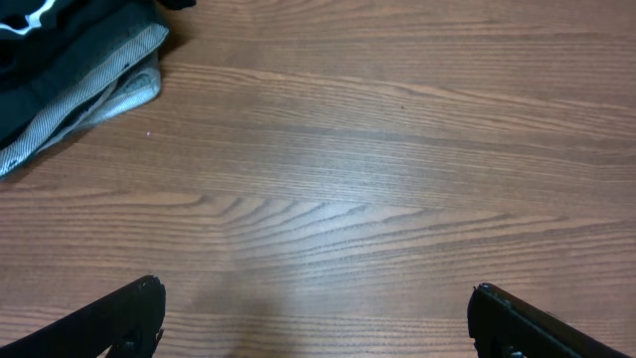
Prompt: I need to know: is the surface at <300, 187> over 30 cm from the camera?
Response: Yes

